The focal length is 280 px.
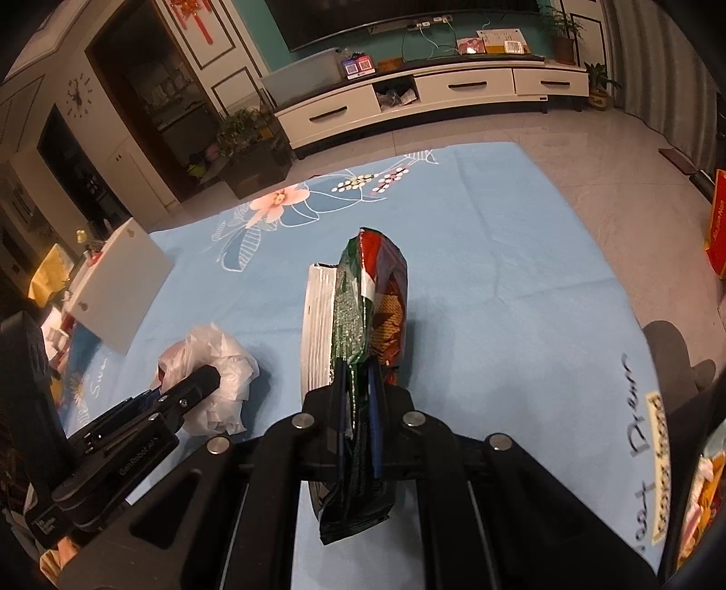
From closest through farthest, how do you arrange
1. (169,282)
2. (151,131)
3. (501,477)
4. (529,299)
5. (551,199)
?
1. (501,477)
2. (529,299)
3. (551,199)
4. (169,282)
5. (151,131)

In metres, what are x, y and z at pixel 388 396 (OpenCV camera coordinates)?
(0.011, 0.037, 0.097)

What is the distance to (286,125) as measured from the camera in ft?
4.657

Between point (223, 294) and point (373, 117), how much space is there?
150.2 cm

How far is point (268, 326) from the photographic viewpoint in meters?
0.238

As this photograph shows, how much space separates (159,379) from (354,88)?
5.300ft

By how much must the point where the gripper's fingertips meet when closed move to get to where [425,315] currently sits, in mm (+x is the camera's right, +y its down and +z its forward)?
(46, -22, 64)

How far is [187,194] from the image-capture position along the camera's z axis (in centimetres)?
230.7

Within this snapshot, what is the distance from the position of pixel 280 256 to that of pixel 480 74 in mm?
1619

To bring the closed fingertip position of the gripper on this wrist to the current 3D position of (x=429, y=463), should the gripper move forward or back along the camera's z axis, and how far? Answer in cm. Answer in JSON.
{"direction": "back", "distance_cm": 6.8}

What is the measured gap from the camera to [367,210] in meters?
0.292

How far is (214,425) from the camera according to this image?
14.9 cm

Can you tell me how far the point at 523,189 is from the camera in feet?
0.776

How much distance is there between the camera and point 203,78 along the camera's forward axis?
1.302m

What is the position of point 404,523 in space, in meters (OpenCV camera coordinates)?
(0.025, 0.127, 0.115)

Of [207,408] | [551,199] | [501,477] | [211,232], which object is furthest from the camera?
[211,232]

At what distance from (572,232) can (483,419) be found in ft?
0.582

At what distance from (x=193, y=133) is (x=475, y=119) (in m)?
2.942

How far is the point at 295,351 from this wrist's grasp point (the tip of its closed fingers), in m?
0.098

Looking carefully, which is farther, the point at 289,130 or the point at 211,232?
the point at 289,130

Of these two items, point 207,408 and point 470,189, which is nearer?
point 207,408

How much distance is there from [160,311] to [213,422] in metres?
0.269

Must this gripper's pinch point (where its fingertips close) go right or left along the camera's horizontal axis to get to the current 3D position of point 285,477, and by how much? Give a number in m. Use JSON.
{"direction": "left", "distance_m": 0.019}

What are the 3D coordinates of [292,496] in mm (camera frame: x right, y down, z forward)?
(-16, 47, 51)

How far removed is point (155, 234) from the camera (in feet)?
1.533

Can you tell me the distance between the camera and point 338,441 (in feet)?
0.239

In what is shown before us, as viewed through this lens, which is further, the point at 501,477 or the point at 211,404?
the point at 211,404
